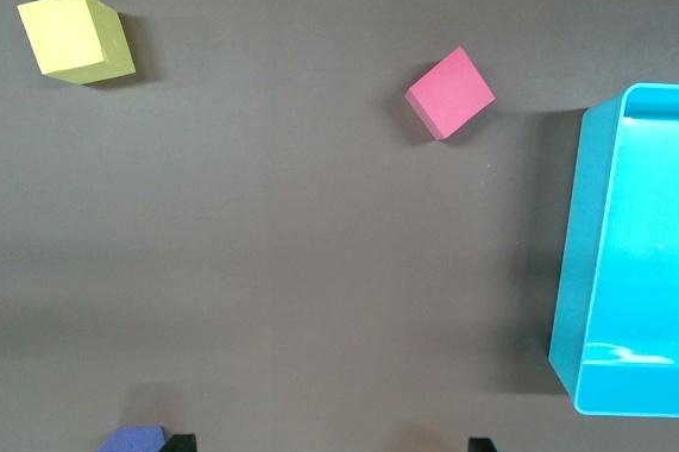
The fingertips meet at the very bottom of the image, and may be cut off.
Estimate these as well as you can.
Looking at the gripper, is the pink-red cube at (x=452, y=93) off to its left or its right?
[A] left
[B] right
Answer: [B]
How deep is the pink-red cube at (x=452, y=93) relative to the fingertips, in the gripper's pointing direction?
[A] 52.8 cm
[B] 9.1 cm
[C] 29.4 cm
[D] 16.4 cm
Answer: [C]
